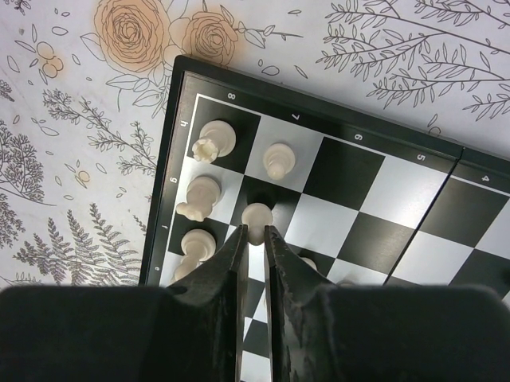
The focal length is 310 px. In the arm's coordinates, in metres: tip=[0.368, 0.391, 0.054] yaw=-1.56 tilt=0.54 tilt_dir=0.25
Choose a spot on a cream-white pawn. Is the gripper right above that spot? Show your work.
Cream-white pawn: pixel (256, 216)
Where the gripper would land: (255, 231)
Offset right in the image ≈ 0.000 m
Offset up in the image ≈ 0.005 m
Image right, in the arm's axes = (cos(yaw), sin(yaw)) = (cos(-1.56), sin(-1.56)) = (0.011, -1.000)
Image up, in the arm's axes = (-sin(yaw), cos(yaw)) = (1.000, 0.011)
Move = offset right * image right + offset up * image up = 0.000 * (0.011, -1.000) + 0.005 * (1.000, 0.011) = (0.005, 0.000) m
New position = tip + move = (0.368, 0.391) + (0.005, 0.000) = (0.373, 0.391) m
Length of the move = sqrt(0.005^2 + 0.000^2) = 0.005 m
Lined up (within 0.02 m)? 0.005 < 0.02, so yes
